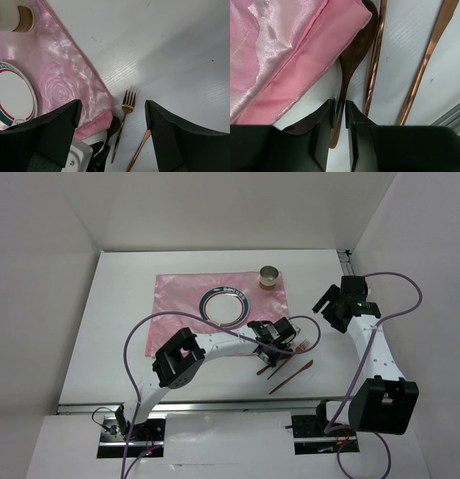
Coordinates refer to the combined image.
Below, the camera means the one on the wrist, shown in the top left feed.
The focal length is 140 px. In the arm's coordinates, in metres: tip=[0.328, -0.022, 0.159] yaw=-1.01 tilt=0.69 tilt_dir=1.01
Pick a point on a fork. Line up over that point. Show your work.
Fork: pixel (126, 104)
Where the gripper would land: (140, 77)
Gap right in the picture ≈ -0.027 m
Gap up in the picture ≈ -0.060 m
Picture right, in the arm's axes = (cos(yaw), sin(yaw)) = (cos(-1.01), sin(-1.01)) = (0.532, -0.847)
Picture up, in the arm's axes = (-sin(yaw), cos(yaw)) = (0.847, 0.532)
Move = gap right × picture right + gap up × picture up = -0.027 × (0.532, -0.847) + (-0.060) × (0.847, 0.532) = (-0.065, -0.009) m
New position = tip + move = (0.328, -0.022) + (-0.065, -0.009) = (0.263, -0.031) m
Distance to move = √((-0.065)² + (-0.009)²) = 0.066 m
Lined up before moving (within 0.02 m)? 0.066 ≥ 0.02, so no
